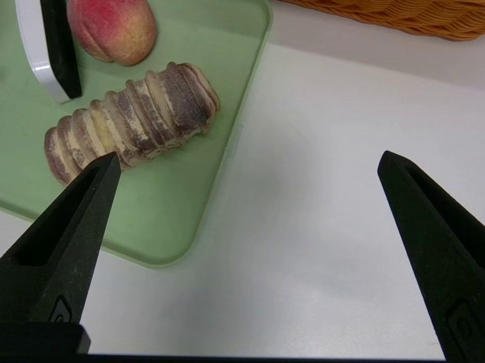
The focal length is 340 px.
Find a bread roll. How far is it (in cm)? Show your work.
Location: (137, 118)
Endpoints: (47, 160), (212, 87)
Apparent size = sqrt((212 - 47)^2 + (160 - 87)^2) = 180 px
Real size ≈ 14.7 cm
Distance = focal length * real size / apparent size = 340 * 14.7 / 180 = 27.8 cm
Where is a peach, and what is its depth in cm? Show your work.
Location: (114, 23)
Endpoints: (70, 26), (156, 26)
Apparent size = 156 - 70 = 86 px
Real size ≈ 7.2 cm
Distance = focal length * real size / apparent size = 340 * 7.2 / 86 = 28.5 cm
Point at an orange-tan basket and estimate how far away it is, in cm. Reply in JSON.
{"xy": [430, 13], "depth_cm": 25.9}
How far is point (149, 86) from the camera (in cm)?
27.3
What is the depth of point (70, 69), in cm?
30.2
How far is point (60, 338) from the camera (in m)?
0.060
